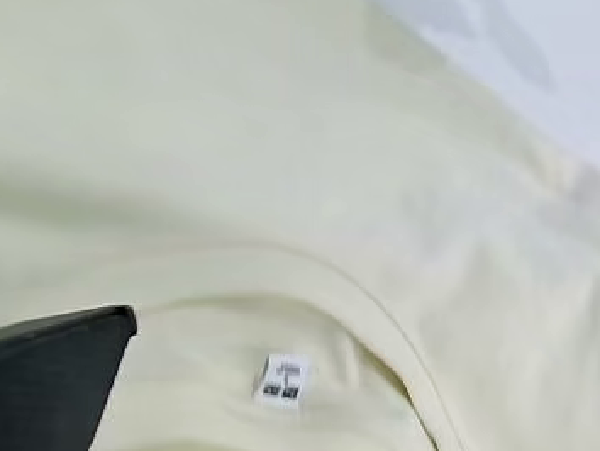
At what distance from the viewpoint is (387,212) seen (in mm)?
211

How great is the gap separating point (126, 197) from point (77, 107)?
0.031 metres

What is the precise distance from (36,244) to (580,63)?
0.314m

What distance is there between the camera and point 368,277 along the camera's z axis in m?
0.196

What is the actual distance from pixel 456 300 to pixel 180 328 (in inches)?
4.39

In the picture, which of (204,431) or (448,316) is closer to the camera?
(204,431)

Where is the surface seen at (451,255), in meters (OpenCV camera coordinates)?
(0.066, 0.012, 0.216)

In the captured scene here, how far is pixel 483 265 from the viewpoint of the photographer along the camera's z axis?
221 mm

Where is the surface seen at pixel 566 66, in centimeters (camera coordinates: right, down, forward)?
(16.3, -9.8, 30.7)

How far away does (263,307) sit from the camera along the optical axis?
0.567 feet

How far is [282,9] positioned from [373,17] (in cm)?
4.7

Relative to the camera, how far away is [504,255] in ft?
0.747

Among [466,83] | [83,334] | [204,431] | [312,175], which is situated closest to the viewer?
[83,334]

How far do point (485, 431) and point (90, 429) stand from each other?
0.502ft

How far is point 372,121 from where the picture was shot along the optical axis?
0.225m

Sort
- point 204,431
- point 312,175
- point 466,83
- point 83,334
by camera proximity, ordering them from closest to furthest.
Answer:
point 83,334, point 204,431, point 312,175, point 466,83

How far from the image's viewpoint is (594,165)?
0.284 meters

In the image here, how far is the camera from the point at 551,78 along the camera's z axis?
0.968ft

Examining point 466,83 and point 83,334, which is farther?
point 466,83

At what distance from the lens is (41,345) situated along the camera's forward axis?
7.9 cm

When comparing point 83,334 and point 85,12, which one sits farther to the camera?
point 85,12

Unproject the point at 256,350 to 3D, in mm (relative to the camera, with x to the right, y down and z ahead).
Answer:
(-14, 40, 167)

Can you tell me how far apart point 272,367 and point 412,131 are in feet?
0.412
